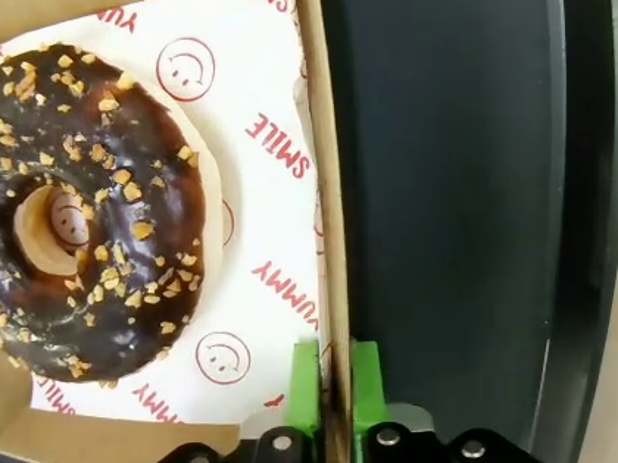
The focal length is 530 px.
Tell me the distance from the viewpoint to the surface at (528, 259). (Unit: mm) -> 148 millimeters
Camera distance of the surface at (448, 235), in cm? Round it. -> 15 centimeters
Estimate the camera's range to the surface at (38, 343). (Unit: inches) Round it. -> 5 inches
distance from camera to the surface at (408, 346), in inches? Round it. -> 6 inches
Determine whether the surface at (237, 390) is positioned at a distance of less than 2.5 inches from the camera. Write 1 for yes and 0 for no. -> 0
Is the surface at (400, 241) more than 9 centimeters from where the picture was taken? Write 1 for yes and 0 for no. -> 1
